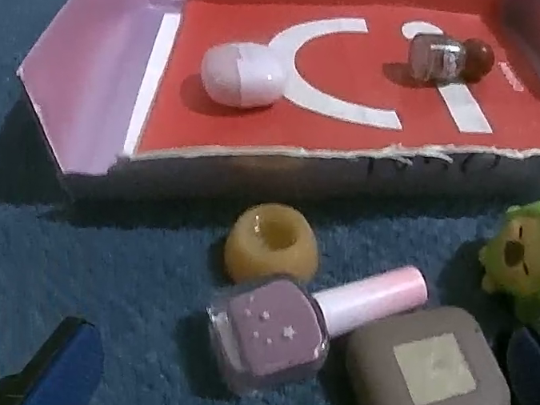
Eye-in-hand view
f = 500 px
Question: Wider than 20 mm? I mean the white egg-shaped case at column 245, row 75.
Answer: Yes

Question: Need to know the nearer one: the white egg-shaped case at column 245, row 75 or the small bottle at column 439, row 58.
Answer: The white egg-shaped case

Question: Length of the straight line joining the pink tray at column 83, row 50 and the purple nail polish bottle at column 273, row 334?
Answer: ~157 mm

